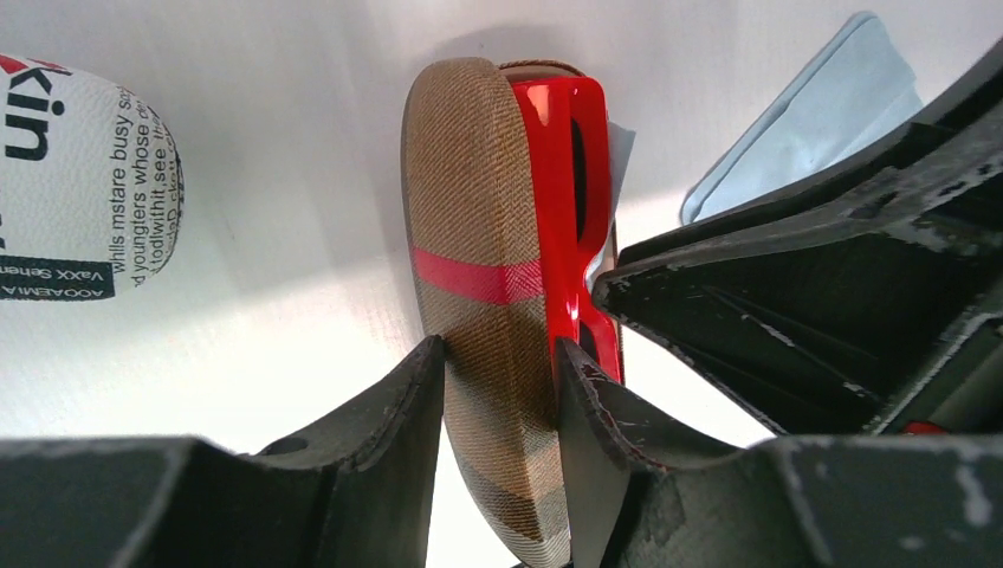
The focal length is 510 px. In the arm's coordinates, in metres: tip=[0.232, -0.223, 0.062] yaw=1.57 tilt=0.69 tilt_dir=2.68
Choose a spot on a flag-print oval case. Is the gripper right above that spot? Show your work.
Flag-print oval case: pixel (71, 178)
Spot straight below the gripper: (498, 347)
Error right in the image ~ -0.100 m
Error up in the image ~ 0.051 m
Image right, in the arm's axes = (cos(yaw), sin(yaw)) = (cos(1.57), sin(1.57)) = (0.001, 1.000)
Image up, in the arm's axes = (-sin(yaw), cos(yaw)) = (-1.000, 0.001)
Move = error right * image right + error up * image up = -0.100 * (0.001, 1.000) + 0.051 * (-1.000, 0.001) = (-0.051, -0.100) m
Target = tip + move = (0.232, -0.223) + (-0.051, -0.100) = (0.181, -0.323) m
Length of the move = sqrt((-0.051)**2 + (-0.100)**2) = 0.112 m
Lined up (within 0.02 m)? 0.112 >= 0.02, so no
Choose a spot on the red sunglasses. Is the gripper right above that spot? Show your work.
Red sunglasses: pixel (568, 178)
Spot straight below the gripper: (498, 347)
Error right in the image ~ 0.024 m
Error up in the image ~ 0.048 m
Image right, in the arm's axes = (cos(yaw), sin(yaw)) = (cos(1.57), sin(1.57)) = (0.001, 1.000)
Image up, in the arm's axes = (-sin(yaw), cos(yaw)) = (-1.000, 0.001)
Move = error right * image right + error up * image up = 0.024 * (0.001, 1.000) + 0.048 * (-1.000, 0.001) = (-0.048, 0.024) m
Target = tip + move = (0.232, -0.223) + (-0.048, 0.024) = (0.184, -0.199) m
Length of the move = sqrt((-0.048)**2 + 0.024**2) = 0.054 m
Lined up (within 0.02 m)? 0.054 >= 0.02, so no
